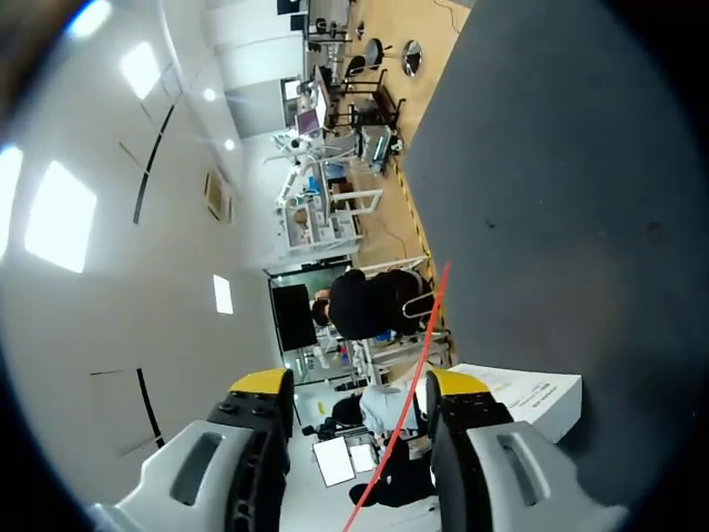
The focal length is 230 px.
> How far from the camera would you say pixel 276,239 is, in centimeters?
466cm
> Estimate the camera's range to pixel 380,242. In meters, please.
3.48m
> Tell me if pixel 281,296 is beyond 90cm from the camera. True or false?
true
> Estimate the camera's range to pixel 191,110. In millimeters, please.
2153mm
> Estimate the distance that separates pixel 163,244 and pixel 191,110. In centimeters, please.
218cm
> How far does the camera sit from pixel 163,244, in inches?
72in
